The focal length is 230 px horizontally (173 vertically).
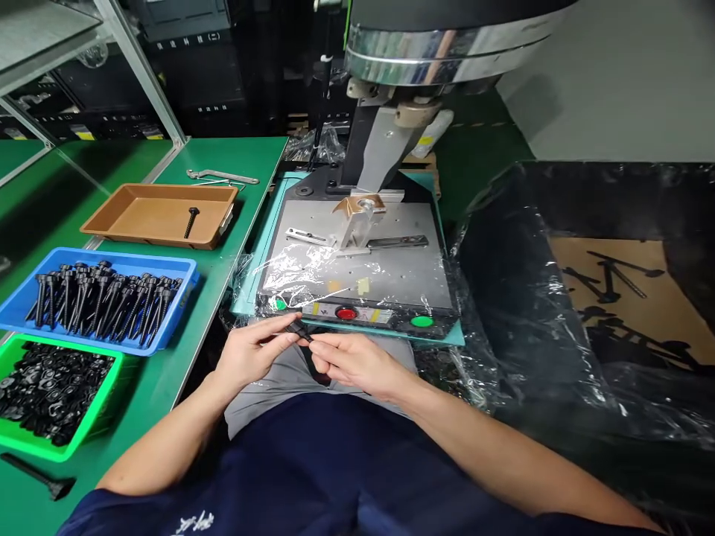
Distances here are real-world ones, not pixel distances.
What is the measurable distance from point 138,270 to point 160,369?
29.3cm

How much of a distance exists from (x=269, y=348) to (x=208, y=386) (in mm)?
100

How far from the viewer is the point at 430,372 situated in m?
0.554

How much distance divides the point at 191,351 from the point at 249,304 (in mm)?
186

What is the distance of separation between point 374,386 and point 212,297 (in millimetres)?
354

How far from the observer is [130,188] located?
1.598 feet

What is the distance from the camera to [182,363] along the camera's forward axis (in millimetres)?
344

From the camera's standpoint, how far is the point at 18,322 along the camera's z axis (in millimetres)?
268

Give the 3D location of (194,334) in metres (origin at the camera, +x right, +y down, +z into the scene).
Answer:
(-0.303, 0.178, 0.378)

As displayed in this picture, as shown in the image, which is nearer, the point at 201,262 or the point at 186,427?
the point at 186,427

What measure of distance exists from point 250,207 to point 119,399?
2.078 ft

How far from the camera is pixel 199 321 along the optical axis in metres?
0.395

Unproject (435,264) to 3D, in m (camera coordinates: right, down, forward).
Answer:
(0.145, -0.008, 0.578)

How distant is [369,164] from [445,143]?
235.8cm

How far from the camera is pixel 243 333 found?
0.261 m

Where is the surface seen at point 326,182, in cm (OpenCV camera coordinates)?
(-8.7, -33.0, 69.2)

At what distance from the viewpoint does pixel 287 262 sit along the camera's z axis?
1.669 feet

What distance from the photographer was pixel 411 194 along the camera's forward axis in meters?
0.701

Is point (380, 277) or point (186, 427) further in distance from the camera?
point (380, 277)

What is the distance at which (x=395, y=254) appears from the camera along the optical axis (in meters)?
0.568
